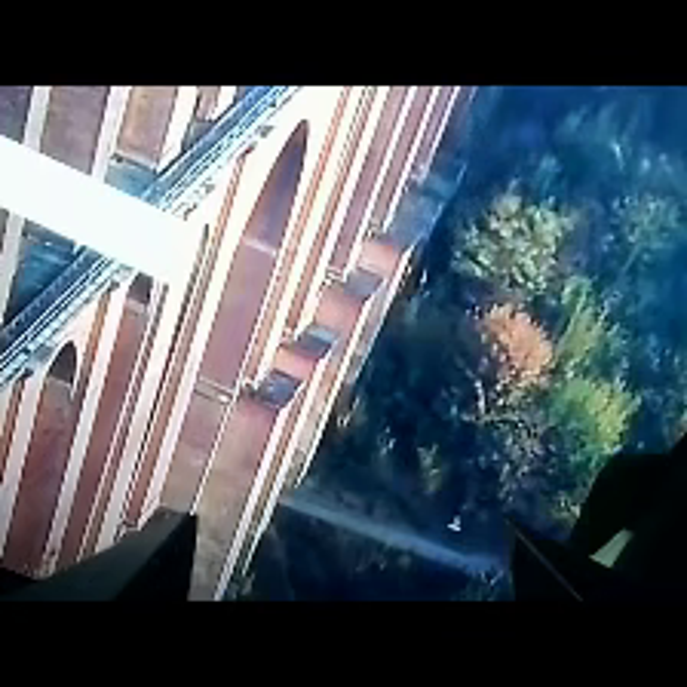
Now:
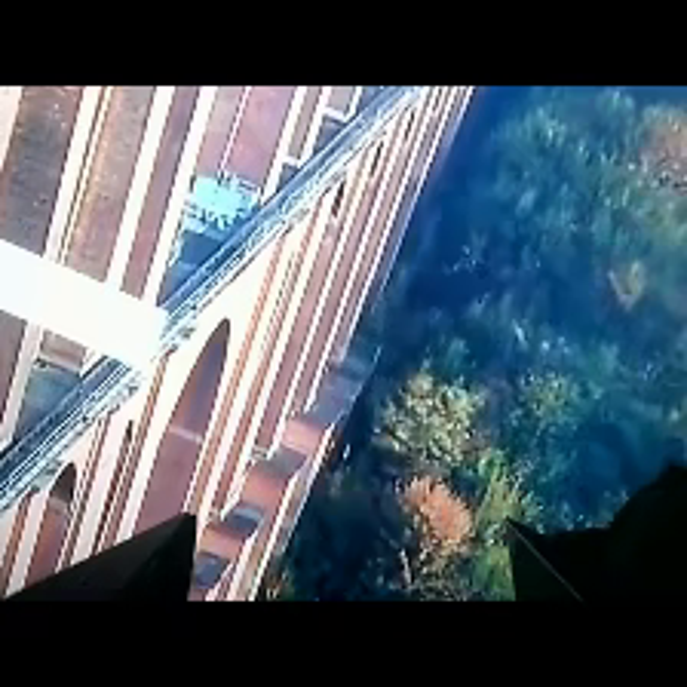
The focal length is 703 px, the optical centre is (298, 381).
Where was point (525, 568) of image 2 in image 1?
on the gripper
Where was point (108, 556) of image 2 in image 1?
on the gripper
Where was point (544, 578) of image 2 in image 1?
on the gripper
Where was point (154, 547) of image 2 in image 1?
on the gripper
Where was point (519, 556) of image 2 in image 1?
on the gripper
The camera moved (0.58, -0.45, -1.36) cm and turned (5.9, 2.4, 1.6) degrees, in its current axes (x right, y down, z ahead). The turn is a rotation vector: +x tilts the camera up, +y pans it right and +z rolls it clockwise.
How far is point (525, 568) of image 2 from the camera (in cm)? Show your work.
In image 1: it moves with the camera, so can't triangulate
Depth ≈ 14.8 cm
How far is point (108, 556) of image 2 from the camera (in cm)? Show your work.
In image 1: it moves with the camera, so can't triangulate
Depth ≈ 13.4 cm
